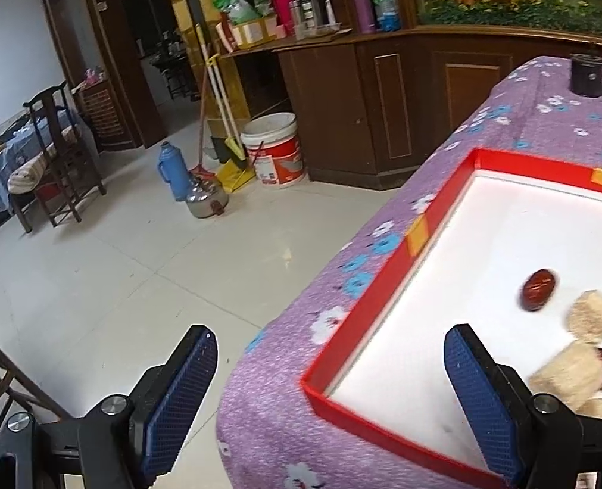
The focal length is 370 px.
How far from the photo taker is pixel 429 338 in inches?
7.17

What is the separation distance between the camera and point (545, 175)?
0.26 metres

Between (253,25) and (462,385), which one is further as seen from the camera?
(253,25)

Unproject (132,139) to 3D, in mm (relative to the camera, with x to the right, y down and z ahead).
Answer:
(-1782, -1074, 3462)

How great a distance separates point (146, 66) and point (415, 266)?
5.06 m

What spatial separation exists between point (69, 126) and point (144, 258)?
1602mm

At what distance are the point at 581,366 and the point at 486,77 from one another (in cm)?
142.3

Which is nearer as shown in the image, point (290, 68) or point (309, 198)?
point (290, 68)

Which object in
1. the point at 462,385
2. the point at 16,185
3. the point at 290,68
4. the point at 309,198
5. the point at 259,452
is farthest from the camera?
the point at 16,185

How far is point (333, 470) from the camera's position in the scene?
0.15 metres

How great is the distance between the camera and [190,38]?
191.1 centimetres

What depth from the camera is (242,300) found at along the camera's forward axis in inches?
54.19

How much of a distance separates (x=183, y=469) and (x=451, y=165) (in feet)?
3.34

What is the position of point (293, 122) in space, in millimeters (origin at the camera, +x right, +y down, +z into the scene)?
(-43, -624, 1828)

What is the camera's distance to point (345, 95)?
1492 mm

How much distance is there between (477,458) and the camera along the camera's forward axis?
0.405 feet

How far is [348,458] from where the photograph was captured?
14.6 centimetres

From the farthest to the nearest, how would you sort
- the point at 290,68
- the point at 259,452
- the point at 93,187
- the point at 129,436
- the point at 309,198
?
1. the point at 93,187
2. the point at 309,198
3. the point at 290,68
4. the point at 259,452
5. the point at 129,436

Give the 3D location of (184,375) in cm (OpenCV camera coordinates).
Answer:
(-3.1, 3.4, 8.8)

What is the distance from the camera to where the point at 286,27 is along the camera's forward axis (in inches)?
66.50

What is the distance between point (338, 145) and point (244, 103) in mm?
694

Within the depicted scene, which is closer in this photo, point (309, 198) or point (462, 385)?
point (462, 385)

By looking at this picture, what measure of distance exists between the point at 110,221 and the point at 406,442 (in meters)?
2.53
